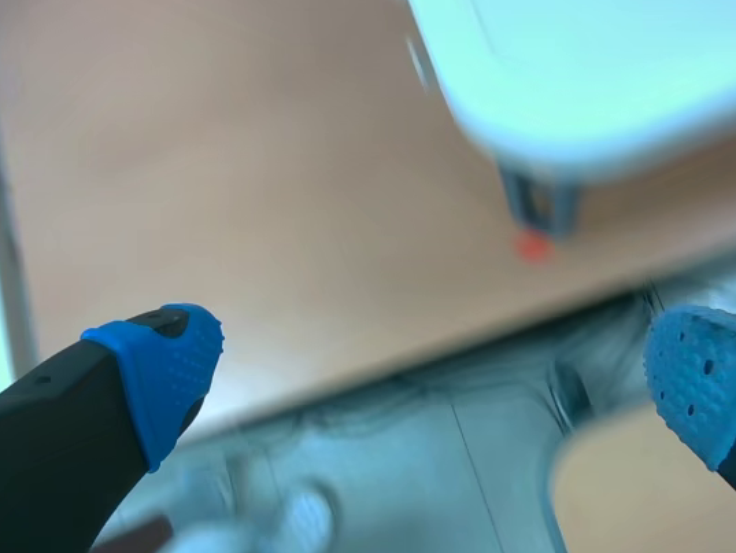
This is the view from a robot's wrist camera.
Distance, point (610, 512) to point (92, 199) (centimeters)? Just the number. 54.6
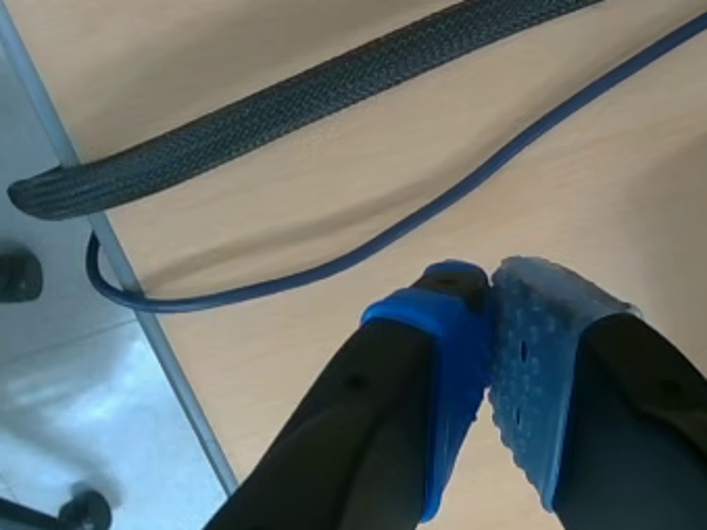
Distance, point (660, 38) to point (169, 464) (centimeters)? Just the number. 109.5
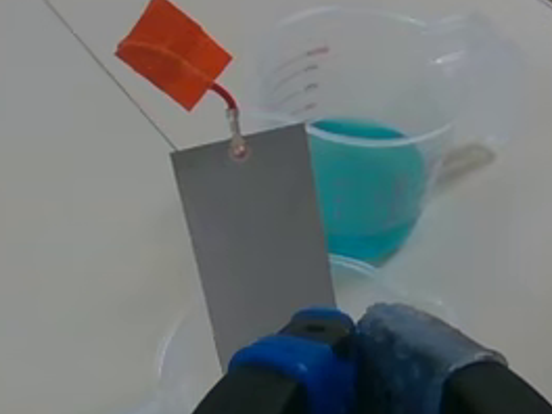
Distance, point (17, 241) to point (182, 222) (centimeters)? Just the number. 7.8
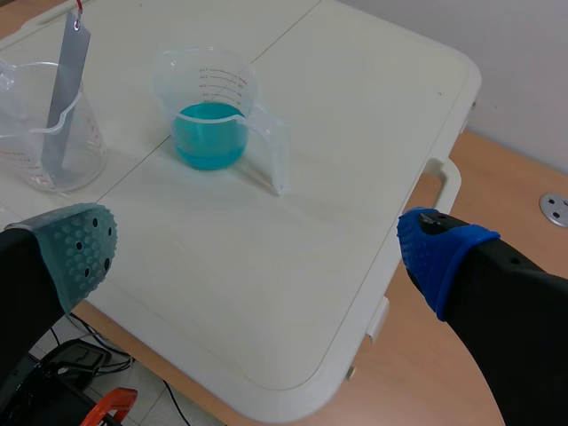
Distance, point (206, 143) to point (196, 216) (centimeters)? Just the number. 7.1
